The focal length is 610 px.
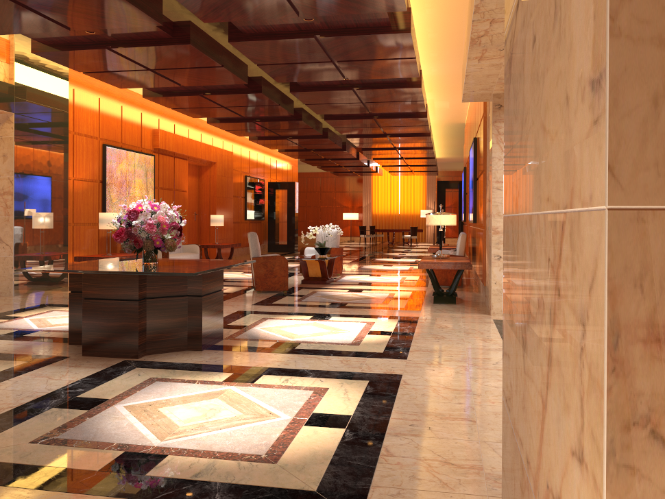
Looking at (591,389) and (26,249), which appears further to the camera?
(26,249)

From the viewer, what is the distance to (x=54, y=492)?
2.65 metres

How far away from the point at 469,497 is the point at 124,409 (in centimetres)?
219

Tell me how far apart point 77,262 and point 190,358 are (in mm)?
1657

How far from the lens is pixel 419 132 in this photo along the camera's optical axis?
14.5 meters

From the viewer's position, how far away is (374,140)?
1597cm

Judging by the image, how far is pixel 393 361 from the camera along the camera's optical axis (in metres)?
5.09

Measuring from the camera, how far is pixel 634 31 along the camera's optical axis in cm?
70

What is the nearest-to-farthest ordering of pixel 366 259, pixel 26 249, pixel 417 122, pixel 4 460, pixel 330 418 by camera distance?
1. pixel 4 460
2. pixel 330 418
3. pixel 26 249
4. pixel 417 122
5. pixel 366 259

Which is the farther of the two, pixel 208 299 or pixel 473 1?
pixel 208 299

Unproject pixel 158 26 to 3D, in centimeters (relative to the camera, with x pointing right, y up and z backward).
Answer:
(-201, 257, -687)

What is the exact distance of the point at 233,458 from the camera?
303cm

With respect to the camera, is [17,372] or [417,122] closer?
[17,372]

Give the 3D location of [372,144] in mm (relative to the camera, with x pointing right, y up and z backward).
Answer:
(1118, 2937, -16834)

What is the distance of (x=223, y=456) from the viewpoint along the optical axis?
10.0 feet

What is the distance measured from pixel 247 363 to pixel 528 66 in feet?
13.2

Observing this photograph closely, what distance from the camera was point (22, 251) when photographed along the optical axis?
927 cm

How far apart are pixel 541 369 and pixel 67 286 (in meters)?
10.5

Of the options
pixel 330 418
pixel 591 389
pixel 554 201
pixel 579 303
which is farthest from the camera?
pixel 330 418

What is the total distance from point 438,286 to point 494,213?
203 centimetres

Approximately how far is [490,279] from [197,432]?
5.09m

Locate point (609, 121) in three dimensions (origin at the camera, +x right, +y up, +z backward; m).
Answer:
(0.33, 0.15, -0.71)

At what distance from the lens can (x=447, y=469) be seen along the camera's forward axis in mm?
2917
